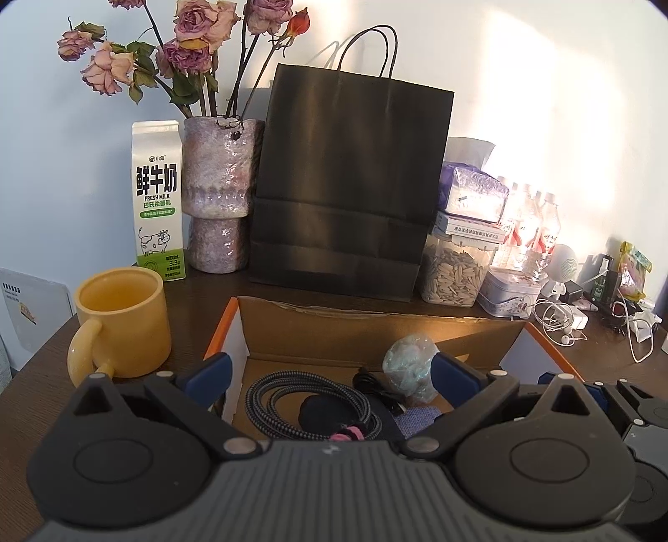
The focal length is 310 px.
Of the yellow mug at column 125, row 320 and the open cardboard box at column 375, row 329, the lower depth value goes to the yellow mug.
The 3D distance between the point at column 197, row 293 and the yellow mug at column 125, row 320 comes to 19 cm.
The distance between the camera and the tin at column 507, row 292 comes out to 46 cm.
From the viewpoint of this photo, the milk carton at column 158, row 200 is 37 cm away.
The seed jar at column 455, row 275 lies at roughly 46 cm from the camera.
